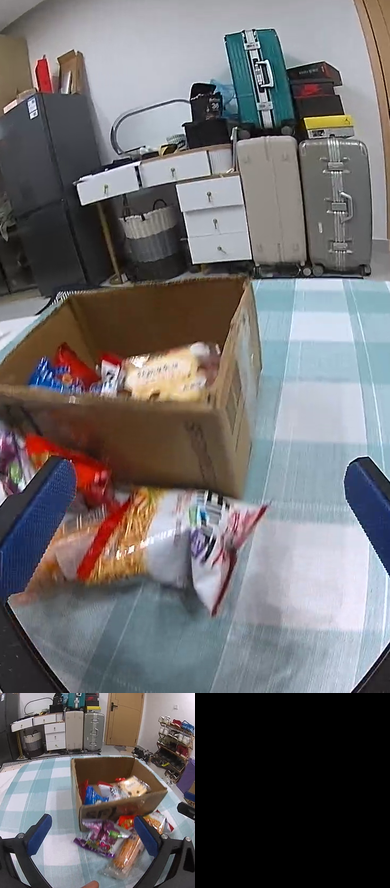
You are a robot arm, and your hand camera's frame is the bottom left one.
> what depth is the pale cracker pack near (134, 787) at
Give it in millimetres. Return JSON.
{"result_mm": 229}
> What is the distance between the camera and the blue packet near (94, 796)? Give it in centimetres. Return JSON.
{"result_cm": 19.0}
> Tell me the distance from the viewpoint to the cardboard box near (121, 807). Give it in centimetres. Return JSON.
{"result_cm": 16.6}
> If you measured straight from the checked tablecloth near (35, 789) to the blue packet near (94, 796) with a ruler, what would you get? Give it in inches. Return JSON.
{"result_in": 9.2}
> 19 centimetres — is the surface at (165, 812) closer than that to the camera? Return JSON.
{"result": false}
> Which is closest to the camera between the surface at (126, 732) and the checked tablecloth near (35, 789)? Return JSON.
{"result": "checked tablecloth near (35, 789)"}
